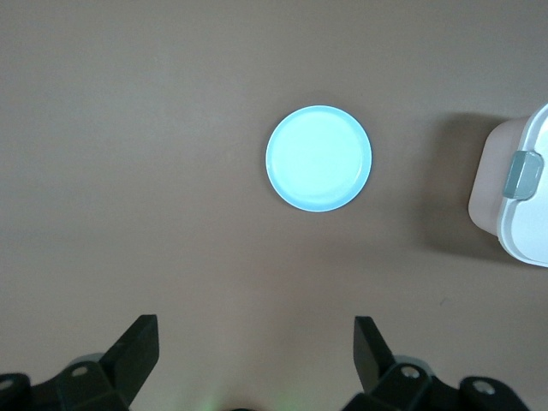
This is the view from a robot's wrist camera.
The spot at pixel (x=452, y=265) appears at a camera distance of 629mm.
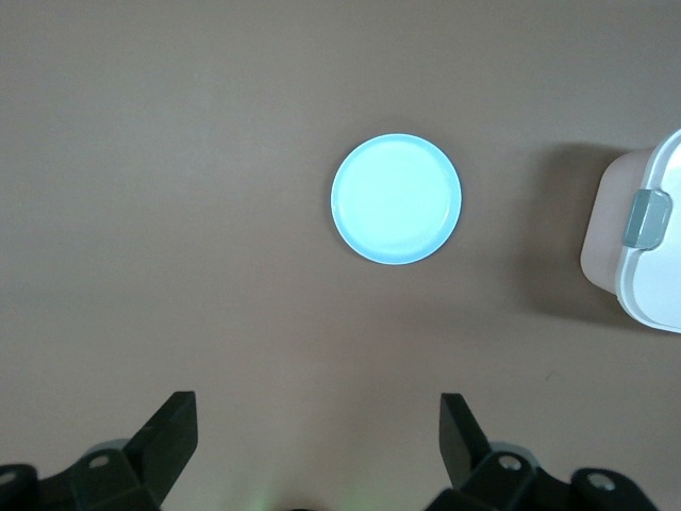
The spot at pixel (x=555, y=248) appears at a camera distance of 614mm.
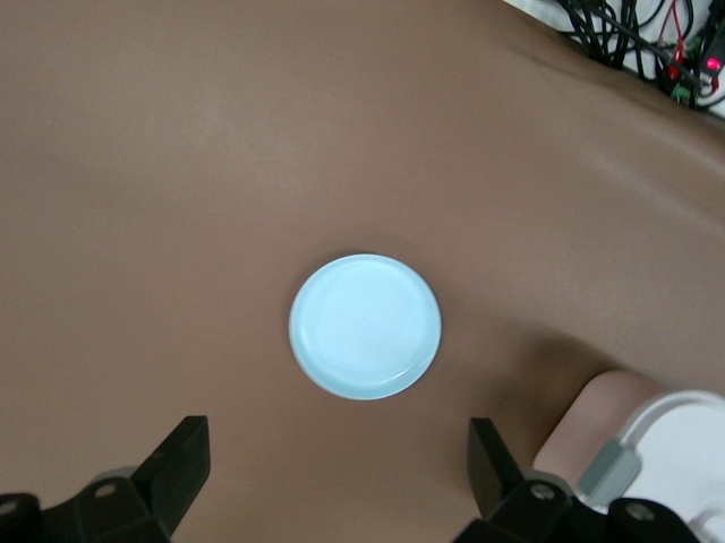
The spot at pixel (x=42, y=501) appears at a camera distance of 595mm.
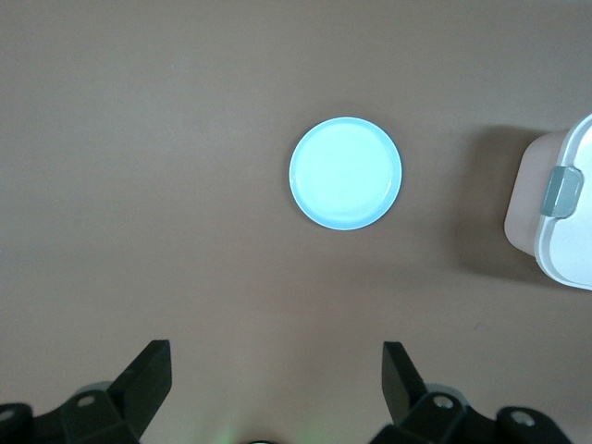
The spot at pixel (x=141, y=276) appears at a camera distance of 652mm.
